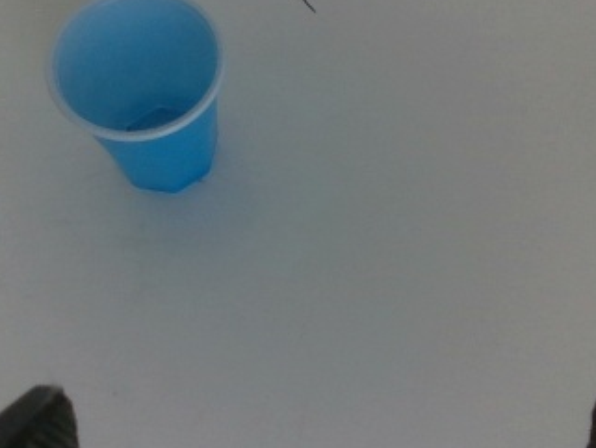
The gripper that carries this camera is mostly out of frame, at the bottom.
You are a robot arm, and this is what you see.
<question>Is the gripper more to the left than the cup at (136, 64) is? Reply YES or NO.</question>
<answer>NO</answer>
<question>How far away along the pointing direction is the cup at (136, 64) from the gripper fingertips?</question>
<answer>27.9 centimeters</answer>
